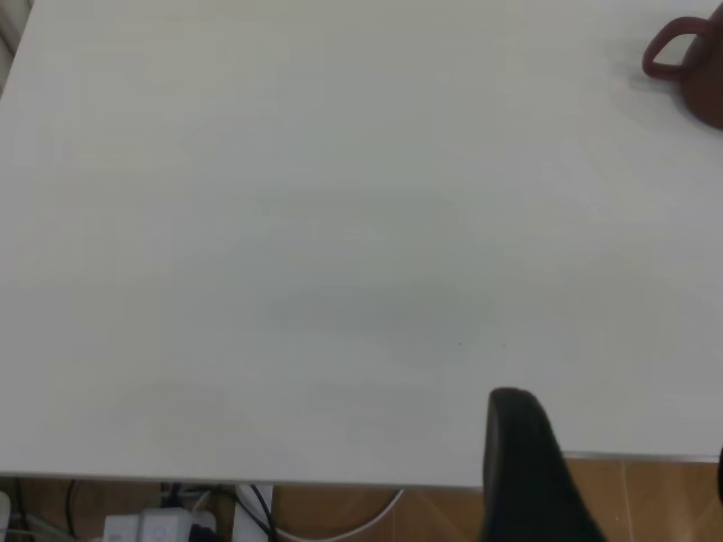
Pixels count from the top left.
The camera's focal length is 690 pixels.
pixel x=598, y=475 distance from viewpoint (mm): 1387
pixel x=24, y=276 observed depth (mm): 502
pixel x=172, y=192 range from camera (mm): 532
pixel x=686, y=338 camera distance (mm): 485
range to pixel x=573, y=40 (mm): 601
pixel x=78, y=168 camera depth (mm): 541
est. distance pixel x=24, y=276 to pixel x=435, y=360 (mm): 300
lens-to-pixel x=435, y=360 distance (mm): 477
